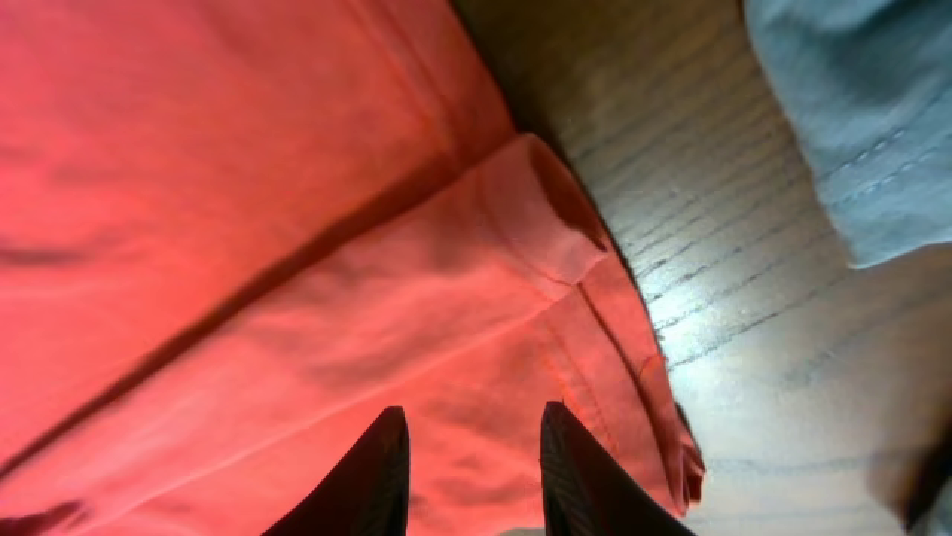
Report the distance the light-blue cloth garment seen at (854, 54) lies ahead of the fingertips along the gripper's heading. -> Still 2.1 cm.
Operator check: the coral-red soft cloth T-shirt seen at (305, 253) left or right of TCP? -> Left!
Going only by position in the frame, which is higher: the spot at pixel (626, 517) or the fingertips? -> The fingertips are higher in the frame.
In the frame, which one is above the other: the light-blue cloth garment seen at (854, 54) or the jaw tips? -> In the frame, the light-blue cloth garment seen at (854, 54) is above the jaw tips.
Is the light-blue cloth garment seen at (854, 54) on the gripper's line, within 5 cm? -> No
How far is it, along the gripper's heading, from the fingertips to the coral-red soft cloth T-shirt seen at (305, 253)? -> About 6.1 cm, forward only.
